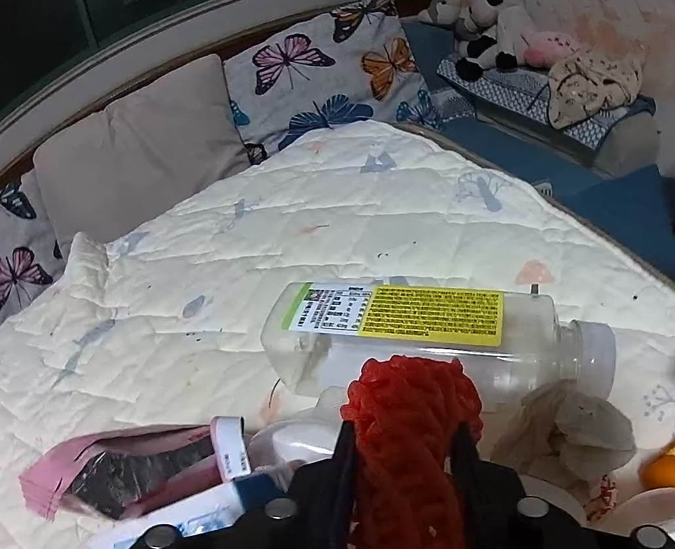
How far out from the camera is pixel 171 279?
344 mm

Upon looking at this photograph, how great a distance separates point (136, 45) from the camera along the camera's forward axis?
1.380m

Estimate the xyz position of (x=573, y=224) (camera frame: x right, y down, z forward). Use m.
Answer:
(0.181, -0.045, 0.274)

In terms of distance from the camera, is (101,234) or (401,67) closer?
(101,234)

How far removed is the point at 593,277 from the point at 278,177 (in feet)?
1.086

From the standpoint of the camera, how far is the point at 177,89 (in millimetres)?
907

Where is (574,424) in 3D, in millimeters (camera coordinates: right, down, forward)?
(81, 50, 113)

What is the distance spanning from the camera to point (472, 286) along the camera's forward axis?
9.72 inches

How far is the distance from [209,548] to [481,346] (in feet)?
0.404

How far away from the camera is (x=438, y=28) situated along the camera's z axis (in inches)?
44.68

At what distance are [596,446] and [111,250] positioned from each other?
497 millimetres

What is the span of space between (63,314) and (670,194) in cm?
119.0

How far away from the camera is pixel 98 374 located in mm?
279

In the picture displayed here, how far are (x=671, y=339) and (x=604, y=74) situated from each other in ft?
2.974

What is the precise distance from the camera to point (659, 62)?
0.674 metres

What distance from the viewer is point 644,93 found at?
0.764m

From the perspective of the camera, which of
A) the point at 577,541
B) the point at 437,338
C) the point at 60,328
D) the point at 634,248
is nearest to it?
the point at 577,541

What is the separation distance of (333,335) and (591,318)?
0.505 ft

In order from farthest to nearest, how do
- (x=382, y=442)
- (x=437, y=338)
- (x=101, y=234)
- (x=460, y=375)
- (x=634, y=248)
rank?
1. (x=101, y=234)
2. (x=634, y=248)
3. (x=437, y=338)
4. (x=460, y=375)
5. (x=382, y=442)

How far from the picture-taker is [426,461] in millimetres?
89

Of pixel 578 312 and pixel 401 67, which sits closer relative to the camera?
pixel 578 312

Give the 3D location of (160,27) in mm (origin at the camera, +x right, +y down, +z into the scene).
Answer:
(-800, -1086, 1382)

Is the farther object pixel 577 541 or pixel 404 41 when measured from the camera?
pixel 404 41
